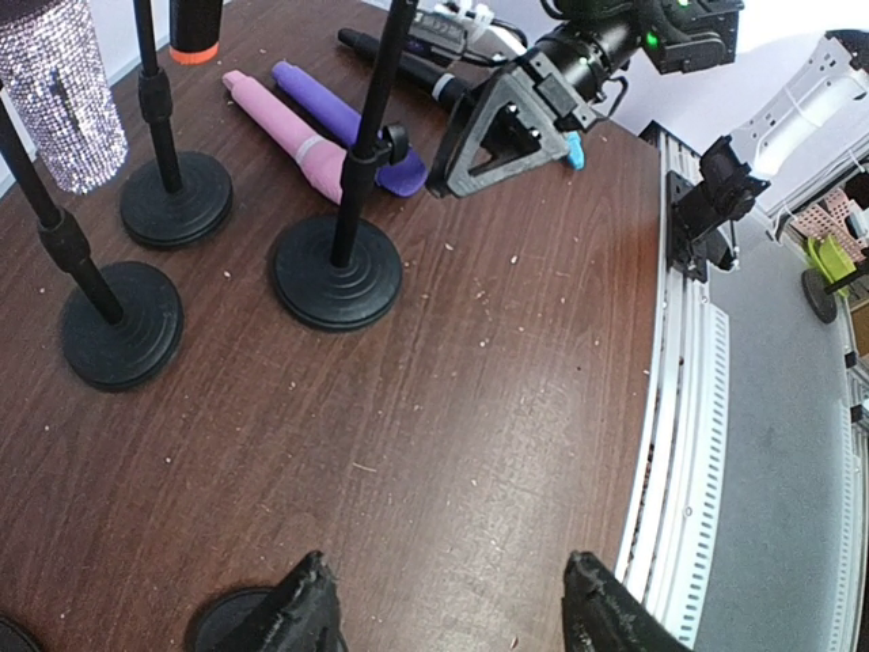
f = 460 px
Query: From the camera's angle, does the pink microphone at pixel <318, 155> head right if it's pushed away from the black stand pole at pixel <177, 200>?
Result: Yes.
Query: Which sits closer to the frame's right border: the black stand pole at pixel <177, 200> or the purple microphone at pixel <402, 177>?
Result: The purple microphone.
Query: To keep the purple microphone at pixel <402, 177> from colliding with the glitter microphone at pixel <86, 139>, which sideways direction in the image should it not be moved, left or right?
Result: Left.
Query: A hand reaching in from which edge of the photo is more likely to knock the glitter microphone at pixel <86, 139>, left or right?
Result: Left.
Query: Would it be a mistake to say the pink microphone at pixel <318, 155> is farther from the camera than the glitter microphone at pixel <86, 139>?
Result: No.
